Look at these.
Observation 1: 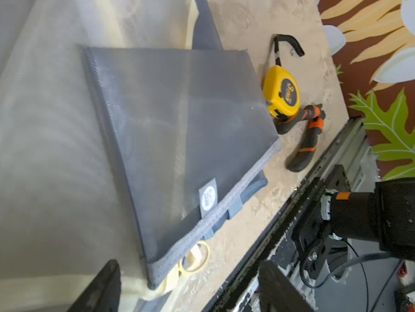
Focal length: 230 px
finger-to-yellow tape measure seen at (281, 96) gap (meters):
0.251
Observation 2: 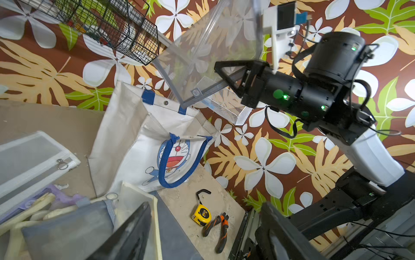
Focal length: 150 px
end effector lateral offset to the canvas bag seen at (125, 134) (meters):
0.194 to the left
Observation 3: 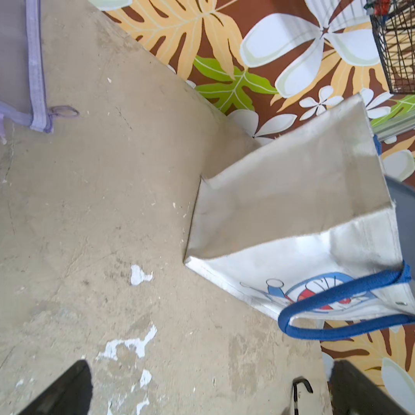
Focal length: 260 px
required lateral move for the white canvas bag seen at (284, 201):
right
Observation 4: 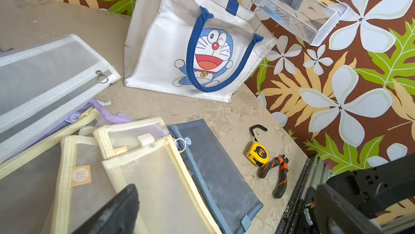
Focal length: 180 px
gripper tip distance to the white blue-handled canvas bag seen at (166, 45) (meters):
0.325
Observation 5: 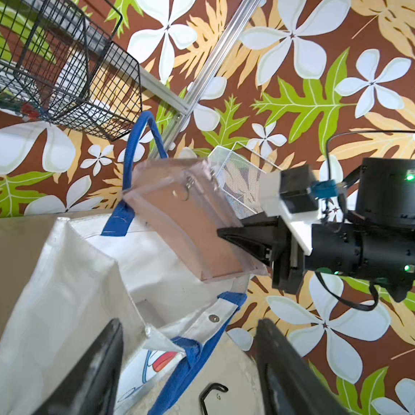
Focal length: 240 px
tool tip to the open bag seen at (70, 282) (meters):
0.200
